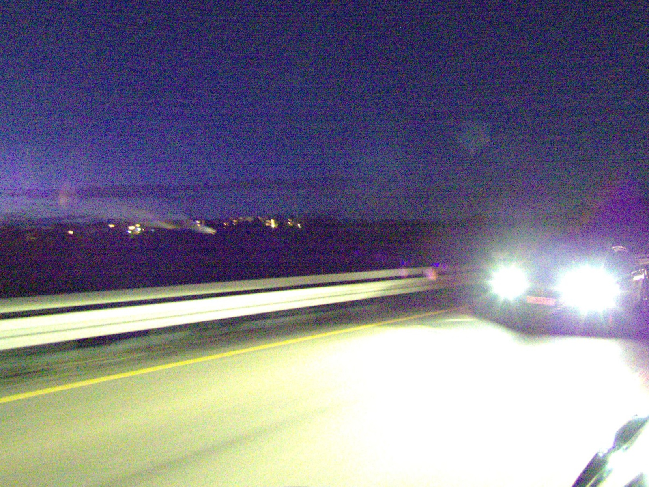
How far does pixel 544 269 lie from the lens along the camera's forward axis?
801 cm

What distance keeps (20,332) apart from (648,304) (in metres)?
96.2

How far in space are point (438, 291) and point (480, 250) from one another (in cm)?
5992

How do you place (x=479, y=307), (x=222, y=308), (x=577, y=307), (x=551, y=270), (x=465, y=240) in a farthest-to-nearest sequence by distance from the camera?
(x=465, y=240)
(x=222, y=308)
(x=479, y=307)
(x=551, y=270)
(x=577, y=307)

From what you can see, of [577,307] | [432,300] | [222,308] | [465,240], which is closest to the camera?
[577,307]

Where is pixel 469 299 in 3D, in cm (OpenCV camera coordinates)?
(374, 139, 1069)

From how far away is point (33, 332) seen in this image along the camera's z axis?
62.8 metres

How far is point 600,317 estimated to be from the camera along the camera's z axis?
7360 mm

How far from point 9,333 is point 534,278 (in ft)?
311

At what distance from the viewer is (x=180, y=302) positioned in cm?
693

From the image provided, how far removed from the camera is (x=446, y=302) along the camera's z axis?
10.0 meters

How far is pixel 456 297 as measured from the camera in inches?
433

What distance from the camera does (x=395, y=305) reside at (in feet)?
31.5

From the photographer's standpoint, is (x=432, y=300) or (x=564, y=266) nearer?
(x=564, y=266)

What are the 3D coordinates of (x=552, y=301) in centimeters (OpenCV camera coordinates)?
(409, 100, 756)

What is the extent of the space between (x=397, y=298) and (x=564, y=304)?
10.9 ft

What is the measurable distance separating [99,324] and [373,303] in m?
65.4

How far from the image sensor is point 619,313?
7.75m

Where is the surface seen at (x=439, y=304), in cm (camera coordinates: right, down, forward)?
(272, 139, 975)

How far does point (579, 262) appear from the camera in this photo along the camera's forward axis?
29.8ft

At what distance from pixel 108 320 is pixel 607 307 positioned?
230 feet

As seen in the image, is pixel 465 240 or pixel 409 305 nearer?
pixel 409 305

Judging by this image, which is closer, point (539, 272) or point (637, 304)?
point (539, 272)
